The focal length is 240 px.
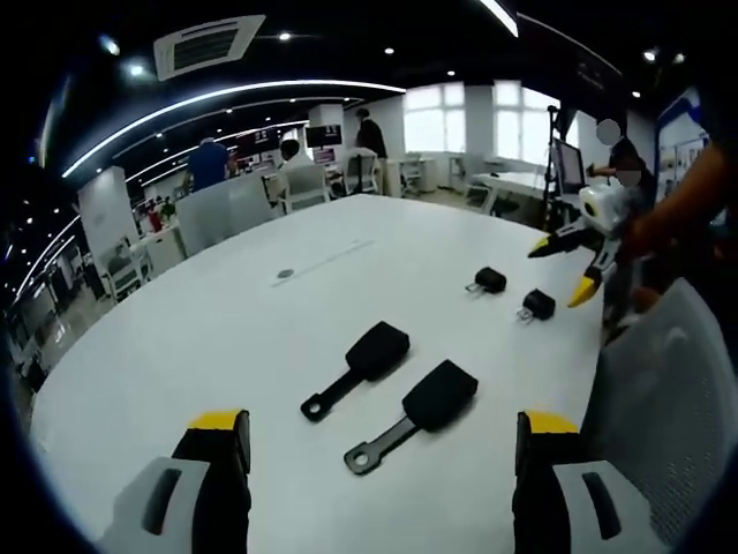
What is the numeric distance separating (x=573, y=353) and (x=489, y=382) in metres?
0.149

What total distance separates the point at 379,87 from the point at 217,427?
544.5 cm

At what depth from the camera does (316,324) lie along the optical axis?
1.243 ft

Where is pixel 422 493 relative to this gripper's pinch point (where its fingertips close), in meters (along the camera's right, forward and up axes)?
(0.033, 0.052, -0.120)

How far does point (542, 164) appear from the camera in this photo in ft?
8.919

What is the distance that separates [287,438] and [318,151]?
156.60 inches

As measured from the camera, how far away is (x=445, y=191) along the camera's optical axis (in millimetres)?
4074

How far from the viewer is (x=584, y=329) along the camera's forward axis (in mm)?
298

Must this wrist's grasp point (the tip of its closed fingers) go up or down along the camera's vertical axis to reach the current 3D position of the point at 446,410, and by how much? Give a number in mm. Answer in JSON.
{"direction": "down", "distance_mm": 52}

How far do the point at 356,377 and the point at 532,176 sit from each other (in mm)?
2865

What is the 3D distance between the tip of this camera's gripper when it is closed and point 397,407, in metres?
0.149

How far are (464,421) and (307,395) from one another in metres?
0.184

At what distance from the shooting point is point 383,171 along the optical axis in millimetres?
3400

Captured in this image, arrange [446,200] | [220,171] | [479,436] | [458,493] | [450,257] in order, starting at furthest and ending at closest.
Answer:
[446,200], [220,171], [450,257], [479,436], [458,493]

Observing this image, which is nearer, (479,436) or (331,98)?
(479,436)

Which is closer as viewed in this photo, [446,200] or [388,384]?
[388,384]

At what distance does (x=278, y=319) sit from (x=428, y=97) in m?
4.919

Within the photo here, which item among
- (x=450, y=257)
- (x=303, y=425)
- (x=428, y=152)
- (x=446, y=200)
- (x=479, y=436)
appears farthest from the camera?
(x=428, y=152)

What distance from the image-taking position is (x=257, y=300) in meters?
0.453

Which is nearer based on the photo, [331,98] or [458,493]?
[458,493]

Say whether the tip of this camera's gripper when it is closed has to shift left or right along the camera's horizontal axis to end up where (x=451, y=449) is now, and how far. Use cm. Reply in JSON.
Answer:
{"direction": "right", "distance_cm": 6.5}

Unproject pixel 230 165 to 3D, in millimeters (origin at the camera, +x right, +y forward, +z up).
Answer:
(-1677, 2030, 1448)

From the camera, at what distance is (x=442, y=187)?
13.592 feet

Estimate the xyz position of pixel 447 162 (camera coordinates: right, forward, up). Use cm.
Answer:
(118.8, 381.2, 242.1)

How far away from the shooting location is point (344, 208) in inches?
38.86

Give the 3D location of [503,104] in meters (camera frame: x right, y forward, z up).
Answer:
(1.915, 2.605, 3.035)

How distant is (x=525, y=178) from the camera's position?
179.4 cm
